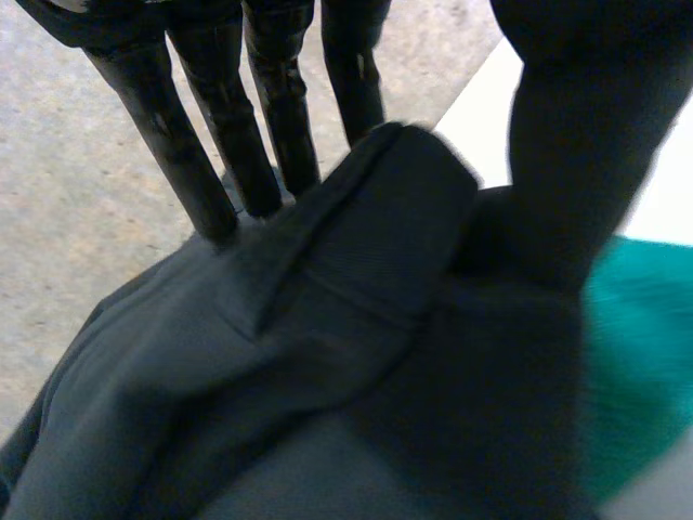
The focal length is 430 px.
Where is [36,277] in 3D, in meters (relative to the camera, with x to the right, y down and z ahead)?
(-0.308, 0.014, 0.417)

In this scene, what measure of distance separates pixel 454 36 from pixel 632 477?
59.0 cm

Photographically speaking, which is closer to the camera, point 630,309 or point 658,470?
point 658,470

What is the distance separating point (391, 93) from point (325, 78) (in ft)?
0.292

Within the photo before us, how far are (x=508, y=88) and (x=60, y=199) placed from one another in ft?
1.520

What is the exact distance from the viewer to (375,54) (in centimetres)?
53.3

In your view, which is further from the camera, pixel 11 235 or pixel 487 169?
pixel 11 235

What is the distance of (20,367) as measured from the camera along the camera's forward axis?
41.5 cm

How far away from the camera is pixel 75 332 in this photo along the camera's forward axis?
43.1 cm

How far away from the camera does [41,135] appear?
1.360 feet

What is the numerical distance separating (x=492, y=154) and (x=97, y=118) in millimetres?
387

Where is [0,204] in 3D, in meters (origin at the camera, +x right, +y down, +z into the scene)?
(-0.334, -0.057, 0.405)

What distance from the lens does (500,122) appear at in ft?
1.232

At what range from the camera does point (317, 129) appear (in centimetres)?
51.2

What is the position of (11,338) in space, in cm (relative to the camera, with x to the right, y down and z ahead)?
(-32.9, 7.3, 41.2)

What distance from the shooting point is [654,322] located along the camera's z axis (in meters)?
0.130

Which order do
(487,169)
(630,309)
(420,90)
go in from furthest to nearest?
(420,90)
(487,169)
(630,309)

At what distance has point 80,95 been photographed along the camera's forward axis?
42.4 cm

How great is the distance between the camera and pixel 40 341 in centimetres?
42.1

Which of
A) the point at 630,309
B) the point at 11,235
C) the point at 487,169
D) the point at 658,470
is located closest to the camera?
the point at 658,470

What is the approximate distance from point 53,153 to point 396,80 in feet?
1.303

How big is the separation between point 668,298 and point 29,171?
50.8 centimetres
